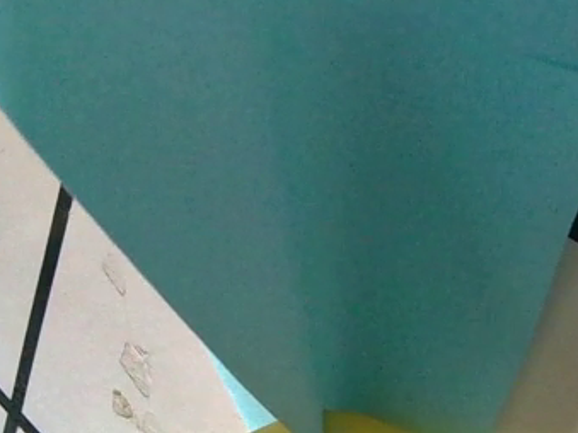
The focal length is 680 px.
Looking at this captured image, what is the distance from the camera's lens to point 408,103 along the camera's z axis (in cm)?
8.0

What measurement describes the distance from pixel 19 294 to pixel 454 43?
0.339ft

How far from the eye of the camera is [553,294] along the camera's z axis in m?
0.08

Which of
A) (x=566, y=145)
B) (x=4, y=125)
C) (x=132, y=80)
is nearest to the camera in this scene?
(x=566, y=145)

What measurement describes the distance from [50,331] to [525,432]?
93 mm

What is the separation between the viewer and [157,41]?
0.10 m

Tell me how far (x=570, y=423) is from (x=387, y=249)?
29mm

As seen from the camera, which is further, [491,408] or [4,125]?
[4,125]

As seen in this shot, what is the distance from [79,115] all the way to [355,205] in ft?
0.14

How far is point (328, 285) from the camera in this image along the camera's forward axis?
0.09m

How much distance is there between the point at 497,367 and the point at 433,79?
36 mm

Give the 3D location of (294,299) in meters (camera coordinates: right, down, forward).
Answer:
(0.001, 0.011, 0.094)

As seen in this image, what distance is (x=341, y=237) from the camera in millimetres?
89

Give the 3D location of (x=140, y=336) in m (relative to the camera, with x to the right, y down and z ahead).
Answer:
(-0.026, 0.021, 0.119)

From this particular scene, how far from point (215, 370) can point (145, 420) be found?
2.2 centimetres

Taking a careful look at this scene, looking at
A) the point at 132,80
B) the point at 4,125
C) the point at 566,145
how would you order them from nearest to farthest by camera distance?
1. the point at 566,145
2. the point at 132,80
3. the point at 4,125

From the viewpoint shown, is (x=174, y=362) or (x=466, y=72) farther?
(x=174, y=362)

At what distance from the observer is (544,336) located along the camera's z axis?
7.7cm

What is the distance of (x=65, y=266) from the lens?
0.419 feet

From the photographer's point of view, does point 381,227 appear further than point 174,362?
No

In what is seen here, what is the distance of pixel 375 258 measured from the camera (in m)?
0.09

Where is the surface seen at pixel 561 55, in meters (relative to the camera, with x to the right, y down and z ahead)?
(0.029, -0.017, 0.070)

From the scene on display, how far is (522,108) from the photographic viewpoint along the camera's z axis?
73 mm
